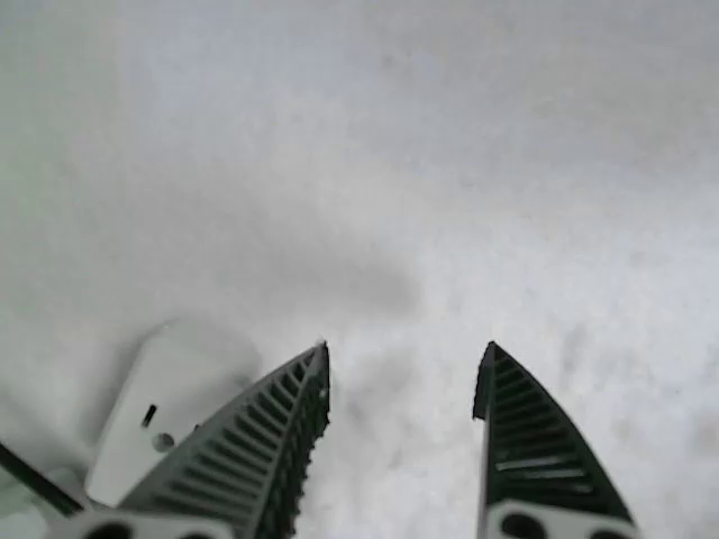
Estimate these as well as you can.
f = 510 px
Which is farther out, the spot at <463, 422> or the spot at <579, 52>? The spot at <463, 422>.
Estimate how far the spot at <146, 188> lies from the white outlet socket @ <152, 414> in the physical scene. Roughly 5.6 centimeters.
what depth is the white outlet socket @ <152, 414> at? Roughly 12.5 centimeters.
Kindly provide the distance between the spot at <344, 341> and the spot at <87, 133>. Roughly 8.2 centimeters.
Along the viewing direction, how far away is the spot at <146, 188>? Roughly 12.6 centimeters.
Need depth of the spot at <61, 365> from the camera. Roughly 13.6 centimeters.
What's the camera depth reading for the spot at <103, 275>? Roughly 13.1 centimeters.
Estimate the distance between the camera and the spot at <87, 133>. Roughly 12.2 centimeters.
